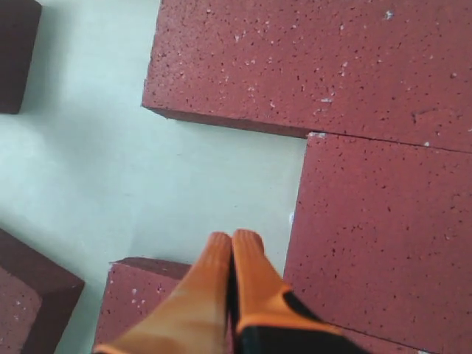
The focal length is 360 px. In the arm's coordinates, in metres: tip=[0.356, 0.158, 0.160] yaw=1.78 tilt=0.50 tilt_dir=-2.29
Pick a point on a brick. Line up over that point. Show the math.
Brick: pixel (379, 263)
Going straight down, the gripper lands at: (288, 216)
Gap right in the image ≈ 0.055 m
Gap up in the image ≈ -0.026 m
Image right, in the arm's axes = (cos(yaw), sin(yaw)) = (cos(1.78), sin(1.78)) = (-0.208, 0.978)
Image up, in the arm's axes = (-sin(yaw), cos(yaw)) = (-0.978, -0.208)
Move = gap right · image right + gap up · image up = 0.055 · (-0.208, 0.978) + (-0.026) · (-0.978, -0.208) = (0.014, 0.059) m
Target = tip + move = (0.356, 0.158) + (0.014, 0.059) = (0.370, 0.217) m
Length of the move = √(0.014² + 0.059²) = 0.061 m
Lined up before moving (within 0.02 m)? 0.061 ≥ 0.02, so no
